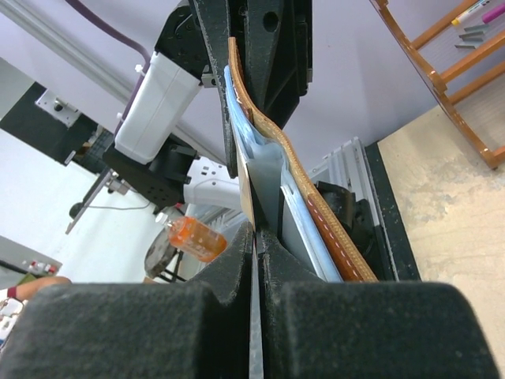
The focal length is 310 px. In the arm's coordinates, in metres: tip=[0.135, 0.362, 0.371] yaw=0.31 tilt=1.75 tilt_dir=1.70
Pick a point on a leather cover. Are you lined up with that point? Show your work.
Leather cover: pixel (324, 225)
Spot straight below the gripper: below the picture
Offset right in the picture ≈ 0.042 m
Offset up in the picture ≈ -0.042 m (as if seen from straight overhead; perspective puts the point's pixel above the landing spot)
Picture right, in the arm's axes = (cos(yaw), sin(yaw)) = (cos(0.31), sin(0.31)) = (0.952, 0.305)
Picture up, in the arm's axes = (-sin(yaw), cos(yaw)) = (-0.305, 0.952)
Move = offset right * picture right + offset up * picture up = 0.042 * (0.952, 0.305) + (-0.042) * (-0.305, 0.952) = (0.053, -0.027) m
Goal = tip + move = (0.135, 0.362) + (0.053, -0.027) = (0.188, 0.335) m
Length of the move = sqrt(0.053^2 + (-0.027)^2) = 0.059 m
Lined up (within 0.02 m)? 0.059 >= 0.02, so no
